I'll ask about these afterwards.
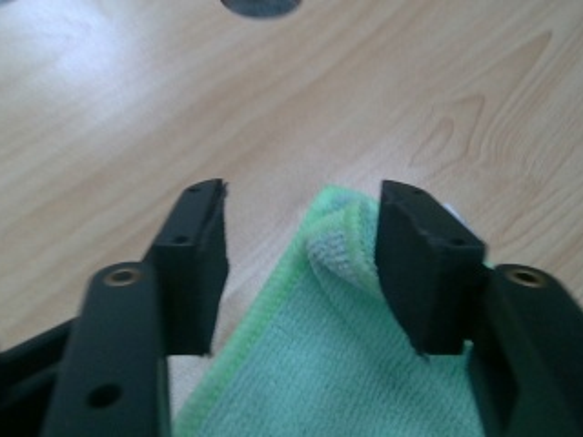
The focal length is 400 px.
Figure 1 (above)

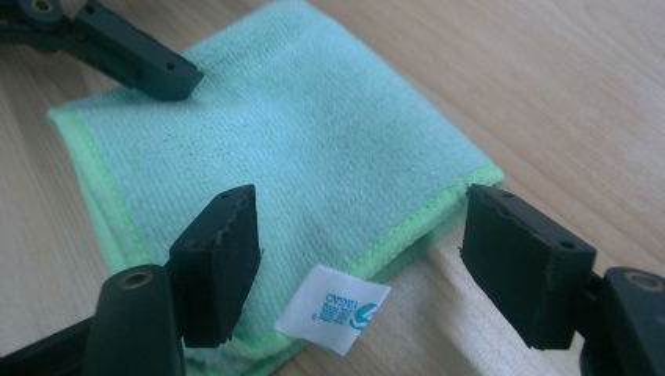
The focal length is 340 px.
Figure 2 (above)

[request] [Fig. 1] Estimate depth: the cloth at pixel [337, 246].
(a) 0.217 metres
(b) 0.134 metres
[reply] b
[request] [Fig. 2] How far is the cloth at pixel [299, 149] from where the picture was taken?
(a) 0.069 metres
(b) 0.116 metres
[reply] b
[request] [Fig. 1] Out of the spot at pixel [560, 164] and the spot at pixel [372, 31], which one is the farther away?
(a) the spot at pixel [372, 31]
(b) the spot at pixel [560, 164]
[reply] a
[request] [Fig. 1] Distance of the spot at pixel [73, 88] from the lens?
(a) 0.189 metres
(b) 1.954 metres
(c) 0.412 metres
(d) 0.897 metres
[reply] a
